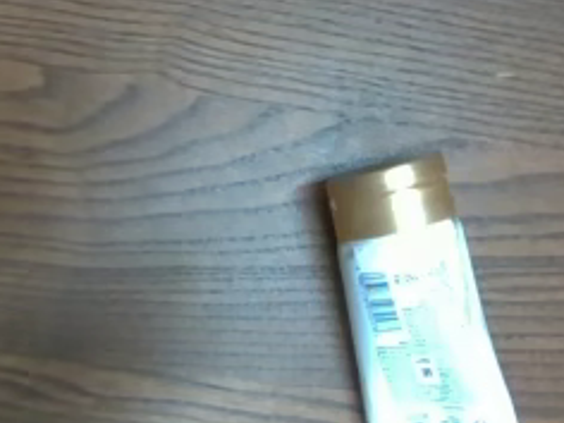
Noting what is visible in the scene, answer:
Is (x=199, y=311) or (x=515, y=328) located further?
(x=515, y=328)

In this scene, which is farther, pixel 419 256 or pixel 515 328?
pixel 515 328

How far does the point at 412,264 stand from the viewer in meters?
0.323

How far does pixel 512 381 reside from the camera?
36.2 centimetres

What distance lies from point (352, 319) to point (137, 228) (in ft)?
0.326

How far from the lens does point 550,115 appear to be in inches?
14.49

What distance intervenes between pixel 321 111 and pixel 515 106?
0.088 m

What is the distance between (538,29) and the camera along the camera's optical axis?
368mm

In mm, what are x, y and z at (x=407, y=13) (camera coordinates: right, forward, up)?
(53, 355, 85)

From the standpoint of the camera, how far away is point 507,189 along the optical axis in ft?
1.192

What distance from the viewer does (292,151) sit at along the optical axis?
1.126ft

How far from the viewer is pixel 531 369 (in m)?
0.364

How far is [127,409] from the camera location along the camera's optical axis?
0.326m

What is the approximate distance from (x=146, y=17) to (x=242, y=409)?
6.83 inches

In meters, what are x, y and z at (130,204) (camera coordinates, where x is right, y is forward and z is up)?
(-0.065, 0.328, 0.003)

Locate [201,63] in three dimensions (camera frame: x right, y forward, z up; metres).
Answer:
(-0.035, 0.336, 0.063)

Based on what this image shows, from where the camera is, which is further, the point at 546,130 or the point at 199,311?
the point at 546,130

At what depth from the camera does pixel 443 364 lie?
0.329 meters

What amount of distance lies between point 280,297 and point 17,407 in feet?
0.404

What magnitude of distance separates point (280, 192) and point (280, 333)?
6.1 cm

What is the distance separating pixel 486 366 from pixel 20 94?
0.224 m
